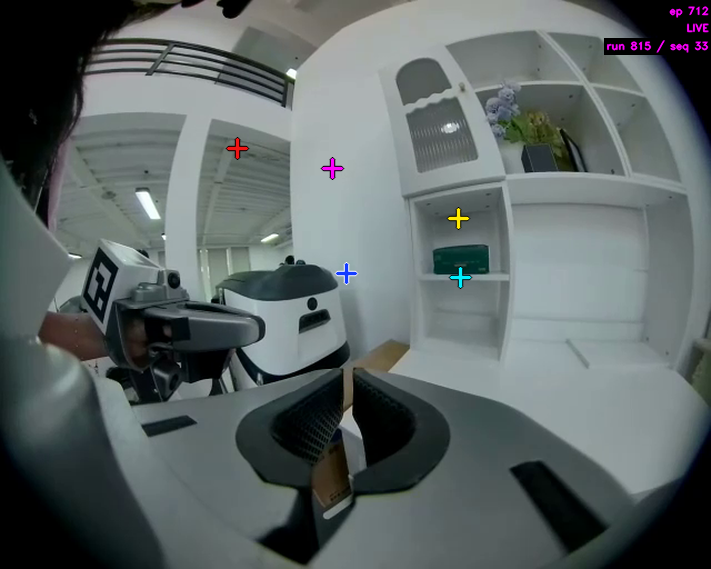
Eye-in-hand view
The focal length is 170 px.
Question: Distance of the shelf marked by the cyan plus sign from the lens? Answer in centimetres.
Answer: 42.7 centimeters

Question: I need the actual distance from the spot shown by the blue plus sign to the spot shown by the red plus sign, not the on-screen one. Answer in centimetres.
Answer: 187.3 centimeters

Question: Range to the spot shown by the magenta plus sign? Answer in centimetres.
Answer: 100.9 centimeters

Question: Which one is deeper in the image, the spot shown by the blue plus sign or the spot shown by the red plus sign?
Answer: the spot shown by the red plus sign

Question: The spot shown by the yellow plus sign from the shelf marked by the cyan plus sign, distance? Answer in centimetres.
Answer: 32.2 centimeters

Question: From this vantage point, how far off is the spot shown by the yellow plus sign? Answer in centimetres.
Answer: 59.1 centimeters

